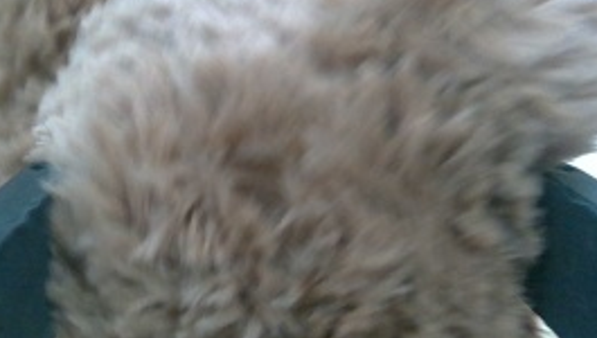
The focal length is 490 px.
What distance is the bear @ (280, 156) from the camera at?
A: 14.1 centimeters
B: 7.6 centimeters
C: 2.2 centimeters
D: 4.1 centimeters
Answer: B
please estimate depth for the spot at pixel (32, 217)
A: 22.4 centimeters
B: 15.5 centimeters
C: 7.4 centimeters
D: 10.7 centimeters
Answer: C
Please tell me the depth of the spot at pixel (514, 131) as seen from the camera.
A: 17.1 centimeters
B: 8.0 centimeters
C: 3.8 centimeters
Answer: B
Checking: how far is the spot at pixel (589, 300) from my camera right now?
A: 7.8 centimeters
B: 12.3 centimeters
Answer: A
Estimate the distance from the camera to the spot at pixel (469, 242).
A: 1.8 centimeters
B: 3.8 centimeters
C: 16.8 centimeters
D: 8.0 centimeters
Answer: D
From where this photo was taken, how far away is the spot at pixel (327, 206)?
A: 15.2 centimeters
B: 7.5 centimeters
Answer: B
